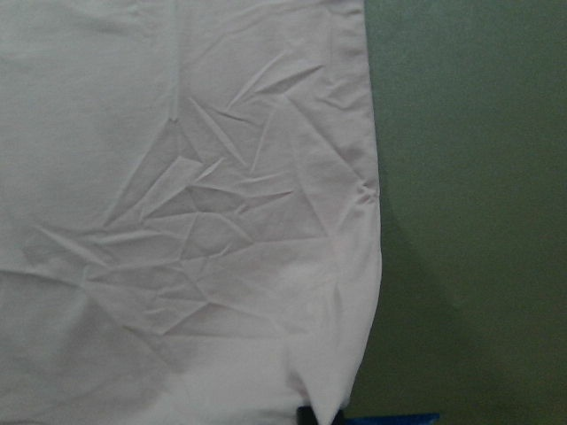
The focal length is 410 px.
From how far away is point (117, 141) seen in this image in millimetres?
241

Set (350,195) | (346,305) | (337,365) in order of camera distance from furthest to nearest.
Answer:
1. (350,195)
2. (346,305)
3. (337,365)

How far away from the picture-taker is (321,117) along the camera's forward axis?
234 mm

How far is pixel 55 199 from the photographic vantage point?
0.787 ft

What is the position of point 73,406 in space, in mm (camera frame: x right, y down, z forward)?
(-118, 109, 228)

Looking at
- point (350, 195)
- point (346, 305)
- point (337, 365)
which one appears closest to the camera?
point (337, 365)

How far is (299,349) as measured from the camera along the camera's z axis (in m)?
0.202

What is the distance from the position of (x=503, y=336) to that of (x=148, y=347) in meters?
0.191

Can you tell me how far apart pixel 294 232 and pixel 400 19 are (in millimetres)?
138

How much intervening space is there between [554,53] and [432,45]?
0.066 metres

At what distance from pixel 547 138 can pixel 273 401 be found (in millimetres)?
198

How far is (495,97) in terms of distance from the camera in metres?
0.227

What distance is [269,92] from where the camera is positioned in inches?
9.32

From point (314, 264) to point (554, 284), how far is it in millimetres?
126

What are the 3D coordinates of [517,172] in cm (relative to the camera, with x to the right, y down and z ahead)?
(12.6, -2.1, 22.2)

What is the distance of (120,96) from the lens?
243 millimetres

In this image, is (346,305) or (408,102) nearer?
(346,305)

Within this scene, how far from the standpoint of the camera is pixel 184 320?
0.228 metres

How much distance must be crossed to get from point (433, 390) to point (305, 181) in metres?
0.130

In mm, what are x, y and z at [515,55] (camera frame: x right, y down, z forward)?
(129, -87, 228)

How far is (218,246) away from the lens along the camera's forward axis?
230 mm

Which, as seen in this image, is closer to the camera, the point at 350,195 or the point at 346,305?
the point at 346,305
